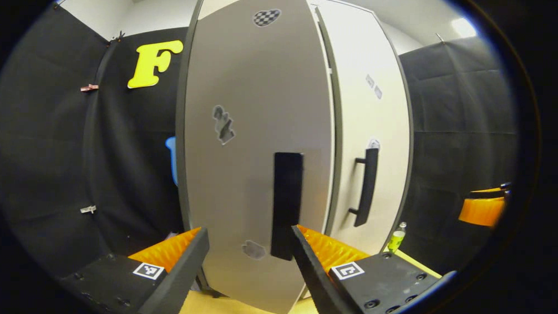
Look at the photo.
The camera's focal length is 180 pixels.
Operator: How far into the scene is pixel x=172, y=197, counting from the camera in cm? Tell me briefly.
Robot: Roughly 76.3cm from the viewpoint.
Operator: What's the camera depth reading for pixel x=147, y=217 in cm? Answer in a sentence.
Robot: The camera is 70.2cm from pixel x=147, y=217.
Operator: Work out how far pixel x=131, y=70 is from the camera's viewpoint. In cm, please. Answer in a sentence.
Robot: I'd estimate 59.2cm.
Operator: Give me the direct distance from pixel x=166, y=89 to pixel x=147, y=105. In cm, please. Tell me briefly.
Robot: Close to 13.4cm.
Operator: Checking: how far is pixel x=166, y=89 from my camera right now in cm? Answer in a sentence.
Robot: It's about 69.5cm away.
